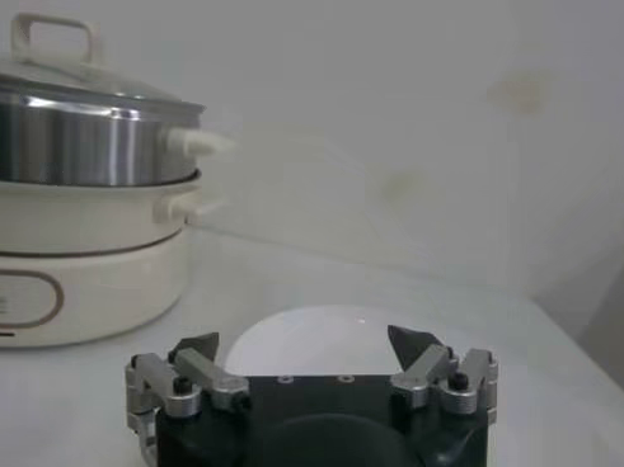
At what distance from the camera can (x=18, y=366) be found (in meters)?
0.326

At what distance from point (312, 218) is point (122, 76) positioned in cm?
41.2

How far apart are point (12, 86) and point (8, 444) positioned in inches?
9.62

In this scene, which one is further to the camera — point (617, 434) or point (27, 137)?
point (617, 434)

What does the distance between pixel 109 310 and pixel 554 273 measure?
26.79 inches

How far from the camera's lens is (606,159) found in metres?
0.668

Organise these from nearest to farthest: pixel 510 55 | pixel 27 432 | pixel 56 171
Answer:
pixel 27 432, pixel 56 171, pixel 510 55

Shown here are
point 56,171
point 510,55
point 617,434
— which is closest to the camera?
point 56,171

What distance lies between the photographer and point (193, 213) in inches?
14.92

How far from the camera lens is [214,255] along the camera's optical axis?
64.2 cm

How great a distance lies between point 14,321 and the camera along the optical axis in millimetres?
326

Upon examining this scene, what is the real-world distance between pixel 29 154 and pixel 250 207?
45.3 centimetres

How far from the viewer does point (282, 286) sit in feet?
1.891

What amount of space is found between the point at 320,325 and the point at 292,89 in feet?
1.347

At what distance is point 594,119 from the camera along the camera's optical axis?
657mm

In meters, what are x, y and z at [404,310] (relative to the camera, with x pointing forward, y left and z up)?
(0.578, -0.125, -0.105)

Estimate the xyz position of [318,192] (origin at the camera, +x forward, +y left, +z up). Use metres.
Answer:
(0.719, -0.009, 0.070)

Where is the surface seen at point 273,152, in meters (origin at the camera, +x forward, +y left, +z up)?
(0.711, 0.066, 0.137)

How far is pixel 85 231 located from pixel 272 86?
446 mm

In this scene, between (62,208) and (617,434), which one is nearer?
(62,208)

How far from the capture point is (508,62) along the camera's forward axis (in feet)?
2.129

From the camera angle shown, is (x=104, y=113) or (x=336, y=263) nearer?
(x=104, y=113)

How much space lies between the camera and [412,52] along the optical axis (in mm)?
658
